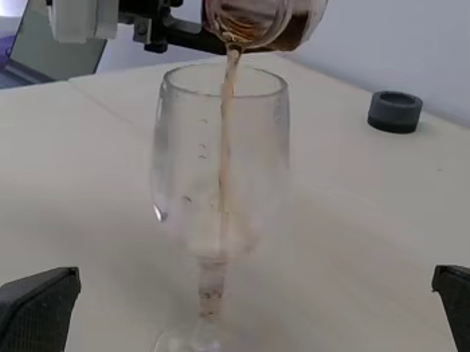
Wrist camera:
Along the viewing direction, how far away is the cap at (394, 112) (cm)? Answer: I'd say 65.5 centimetres.
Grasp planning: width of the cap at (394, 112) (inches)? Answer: Approximately 2.4 inches.
